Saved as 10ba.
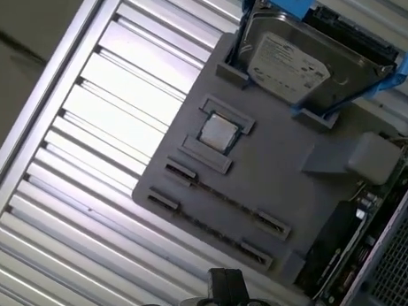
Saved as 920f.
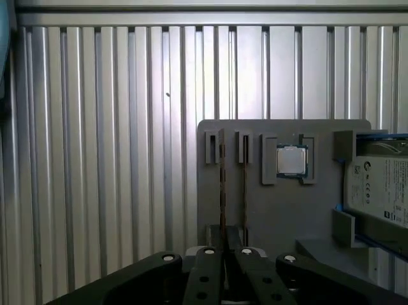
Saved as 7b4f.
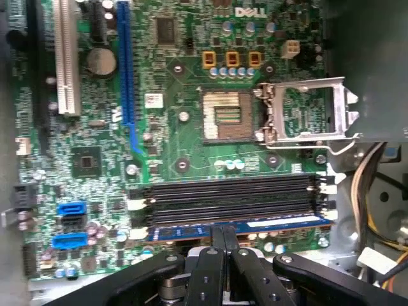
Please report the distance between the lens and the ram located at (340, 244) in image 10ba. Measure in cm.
about 29.7 cm
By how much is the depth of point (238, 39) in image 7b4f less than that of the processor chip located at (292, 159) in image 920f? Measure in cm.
8.4 cm
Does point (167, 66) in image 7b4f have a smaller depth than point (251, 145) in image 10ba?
yes
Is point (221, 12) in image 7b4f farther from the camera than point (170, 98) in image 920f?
no
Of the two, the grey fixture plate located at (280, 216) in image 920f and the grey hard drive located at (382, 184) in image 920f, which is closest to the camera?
the grey hard drive
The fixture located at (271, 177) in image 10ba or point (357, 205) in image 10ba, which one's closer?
point (357, 205) in image 10ba
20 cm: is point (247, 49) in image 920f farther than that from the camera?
yes
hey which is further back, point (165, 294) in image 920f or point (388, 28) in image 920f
point (388, 28) in image 920f
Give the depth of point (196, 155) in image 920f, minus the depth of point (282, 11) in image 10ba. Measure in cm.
7.3 cm
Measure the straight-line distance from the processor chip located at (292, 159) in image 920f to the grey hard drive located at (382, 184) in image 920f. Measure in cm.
about 8.8 cm
